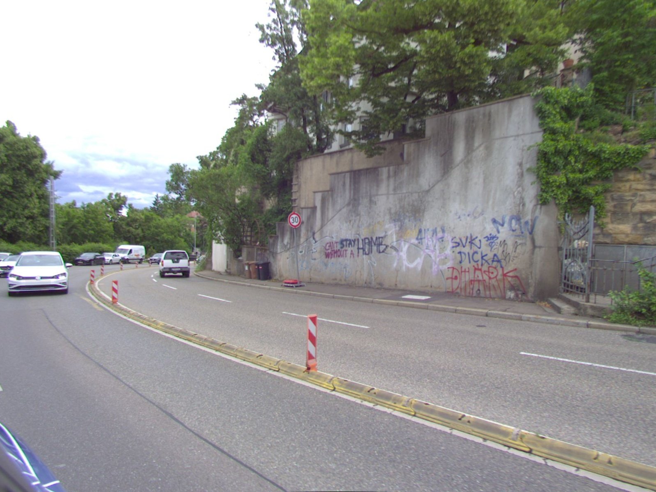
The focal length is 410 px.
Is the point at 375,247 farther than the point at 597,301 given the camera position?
Yes

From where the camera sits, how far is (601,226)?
10150 mm

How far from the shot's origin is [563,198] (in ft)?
33.0

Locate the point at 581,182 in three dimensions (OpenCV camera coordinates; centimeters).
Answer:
(645, -157, 1016)

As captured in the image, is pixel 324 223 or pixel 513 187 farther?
pixel 324 223

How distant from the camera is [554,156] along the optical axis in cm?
987

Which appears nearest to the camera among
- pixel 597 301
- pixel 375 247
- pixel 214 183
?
pixel 597 301

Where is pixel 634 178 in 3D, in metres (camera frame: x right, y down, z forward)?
(7.50, -1.61, 9.74)

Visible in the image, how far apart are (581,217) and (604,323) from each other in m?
3.55

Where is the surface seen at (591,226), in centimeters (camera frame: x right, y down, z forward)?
(572, -41, 866)

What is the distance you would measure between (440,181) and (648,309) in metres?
6.32

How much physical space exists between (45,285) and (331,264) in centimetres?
1087

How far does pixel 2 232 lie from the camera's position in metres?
42.1

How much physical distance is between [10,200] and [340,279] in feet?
137

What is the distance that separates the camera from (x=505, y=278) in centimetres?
1081

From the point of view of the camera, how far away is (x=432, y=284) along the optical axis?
1275 cm

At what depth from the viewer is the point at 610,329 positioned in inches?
308

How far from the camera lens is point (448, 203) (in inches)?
483

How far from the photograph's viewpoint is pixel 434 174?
1266 centimetres

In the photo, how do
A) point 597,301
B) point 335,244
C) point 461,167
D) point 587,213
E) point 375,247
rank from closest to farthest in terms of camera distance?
point 597,301 → point 587,213 → point 461,167 → point 375,247 → point 335,244

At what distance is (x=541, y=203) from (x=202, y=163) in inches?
1656

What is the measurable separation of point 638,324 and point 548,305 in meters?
2.42

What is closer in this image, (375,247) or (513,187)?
(513,187)
